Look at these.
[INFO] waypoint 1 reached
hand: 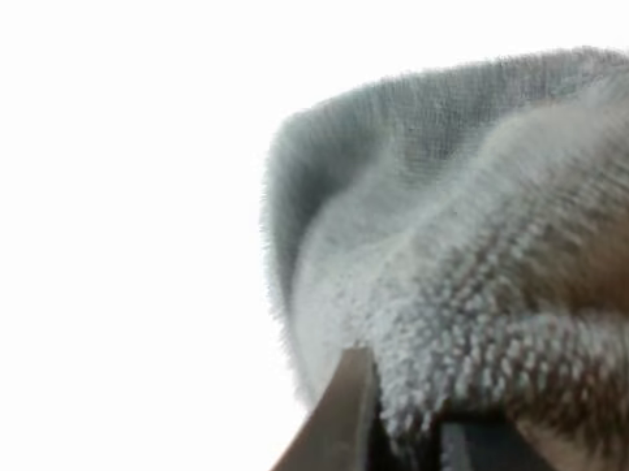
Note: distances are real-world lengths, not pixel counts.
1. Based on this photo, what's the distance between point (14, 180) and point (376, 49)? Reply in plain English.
17.0 cm
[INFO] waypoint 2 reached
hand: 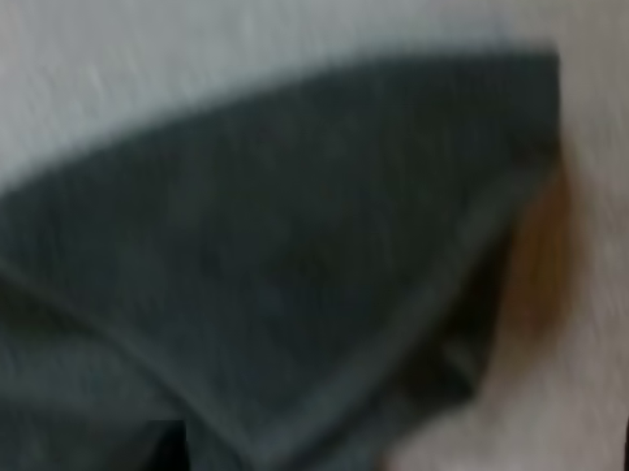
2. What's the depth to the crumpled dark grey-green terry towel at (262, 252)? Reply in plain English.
It's about 26.2 cm away.
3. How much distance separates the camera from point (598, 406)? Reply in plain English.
It's about 28.5 cm away.
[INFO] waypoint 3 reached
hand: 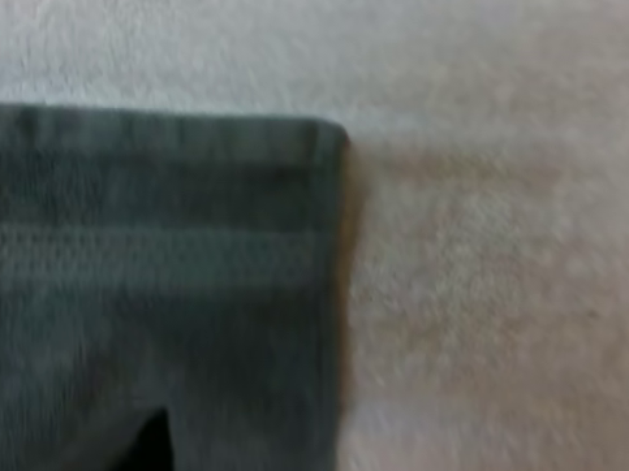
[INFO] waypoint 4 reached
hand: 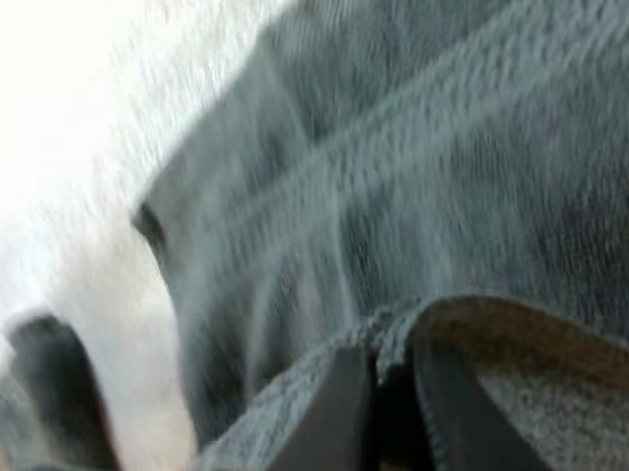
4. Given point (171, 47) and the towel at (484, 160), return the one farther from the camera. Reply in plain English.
Point (171, 47) is farther.
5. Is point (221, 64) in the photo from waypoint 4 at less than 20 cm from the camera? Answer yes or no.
No
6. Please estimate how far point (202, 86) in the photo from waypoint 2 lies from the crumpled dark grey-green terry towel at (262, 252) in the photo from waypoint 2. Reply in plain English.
7.8 cm
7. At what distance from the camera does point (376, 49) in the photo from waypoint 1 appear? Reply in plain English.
Point (376, 49) in the photo from waypoint 1 sits about 31.3 cm away.
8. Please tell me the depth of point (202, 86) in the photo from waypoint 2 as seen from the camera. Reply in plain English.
Depth: 30.2 cm.
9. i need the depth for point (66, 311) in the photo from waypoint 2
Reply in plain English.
Roughly 27.2 cm.
